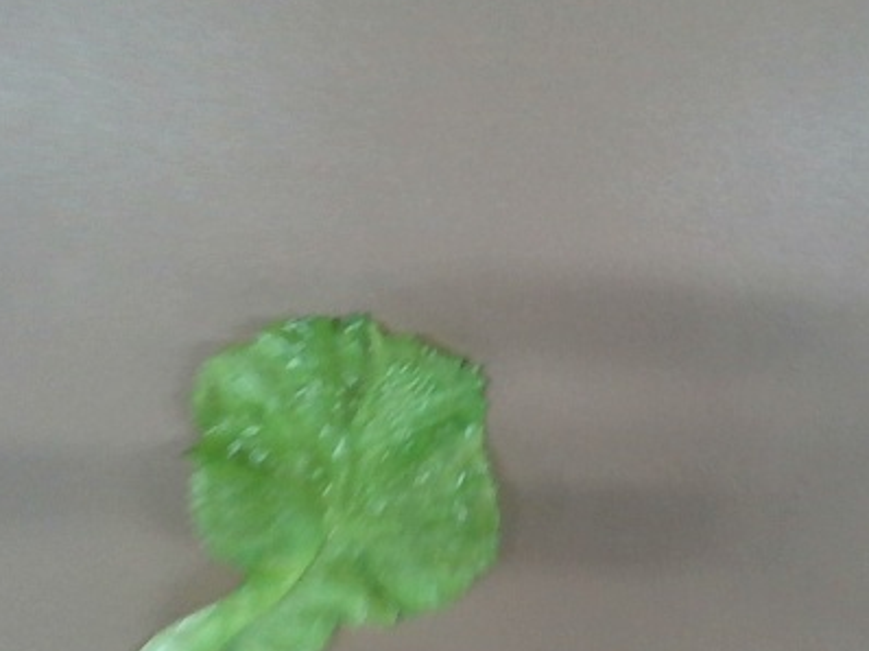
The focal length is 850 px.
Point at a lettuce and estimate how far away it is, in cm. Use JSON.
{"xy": [341, 490], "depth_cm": 32.4}
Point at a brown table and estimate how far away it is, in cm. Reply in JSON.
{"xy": [717, 195], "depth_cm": 33.6}
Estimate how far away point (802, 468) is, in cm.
37.0
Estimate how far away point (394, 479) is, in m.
0.328
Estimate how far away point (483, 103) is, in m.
0.312
